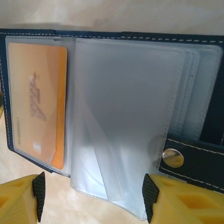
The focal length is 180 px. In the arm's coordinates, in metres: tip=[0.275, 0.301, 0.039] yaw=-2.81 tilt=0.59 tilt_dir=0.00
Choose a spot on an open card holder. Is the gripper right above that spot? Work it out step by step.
Open card holder: at (218, 42)
Going straight down, the gripper lands at: (110, 166)
Gap right in the picture ≈ 0.044 m
Gap up in the picture ≈ 0.067 m
Picture right, in the arm's axes = (cos(yaw), sin(yaw)) = (cos(-2.81), sin(-2.81)) = (-0.946, -0.326)
Picture up, in the arm's axes = (-sin(yaw), cos(yaw)) = (0.326, -0.946)
Move = gap right × picture right + gap up × picture up = 0.044 × (-0.946, -0.326) + 0.067 × (0.326, -0.946) = (-0.020, -0.078) m
New position = tip + move = (0.275, 0.301) + (-0.020, -0.078) = (0.255, 0.223) m
Distance to move = √((-0.020)² + (-0.078)²) = 0.081 m
Lined up (within 0.02 m)? 0.081 ≥ 0.02, so no
